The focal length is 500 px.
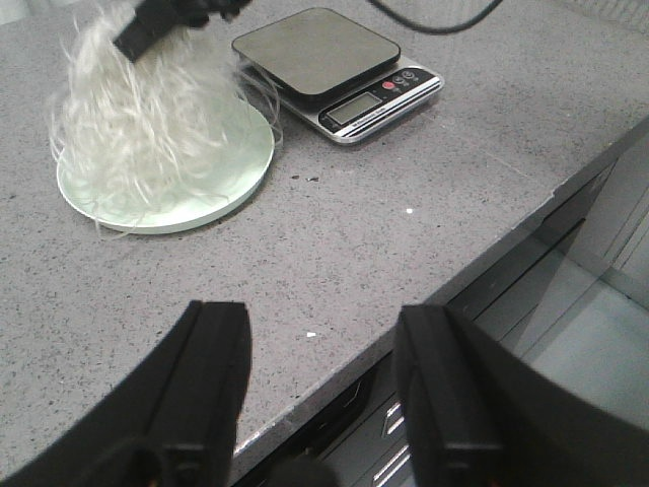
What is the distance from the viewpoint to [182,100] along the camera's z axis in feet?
1.22

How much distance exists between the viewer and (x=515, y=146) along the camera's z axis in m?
0.46

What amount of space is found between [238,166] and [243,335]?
12.39 inches

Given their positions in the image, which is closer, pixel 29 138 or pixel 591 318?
pixel 29 138

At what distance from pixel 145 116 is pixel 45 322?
0.16 m

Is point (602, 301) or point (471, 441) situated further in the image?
point (602, 301)

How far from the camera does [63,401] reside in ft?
1.01

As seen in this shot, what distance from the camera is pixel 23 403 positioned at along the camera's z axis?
1.005ft

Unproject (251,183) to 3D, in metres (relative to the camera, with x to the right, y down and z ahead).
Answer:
(-0.060, -0.031, 0.405)

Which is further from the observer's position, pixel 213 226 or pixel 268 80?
pixel 268 80

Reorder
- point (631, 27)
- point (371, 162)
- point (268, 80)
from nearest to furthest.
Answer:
point (371, 162) < point (268, 80) < point (631, 27)

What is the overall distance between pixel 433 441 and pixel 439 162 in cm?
38.7

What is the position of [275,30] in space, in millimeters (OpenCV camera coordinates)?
(-54, -206, 543)

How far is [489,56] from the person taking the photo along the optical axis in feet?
1.88

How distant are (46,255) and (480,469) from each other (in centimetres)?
38.8

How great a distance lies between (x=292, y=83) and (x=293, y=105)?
0.065 feet

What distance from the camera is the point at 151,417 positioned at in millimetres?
77

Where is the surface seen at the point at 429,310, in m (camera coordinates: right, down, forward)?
(0.023, 0.020, 0.109)

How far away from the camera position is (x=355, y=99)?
48.0cm

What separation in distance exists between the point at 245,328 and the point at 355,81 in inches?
16.34

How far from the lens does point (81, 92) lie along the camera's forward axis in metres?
0.36

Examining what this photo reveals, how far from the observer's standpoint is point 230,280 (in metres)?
0.37

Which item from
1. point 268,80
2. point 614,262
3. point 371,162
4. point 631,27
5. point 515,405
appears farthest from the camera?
point 614,262
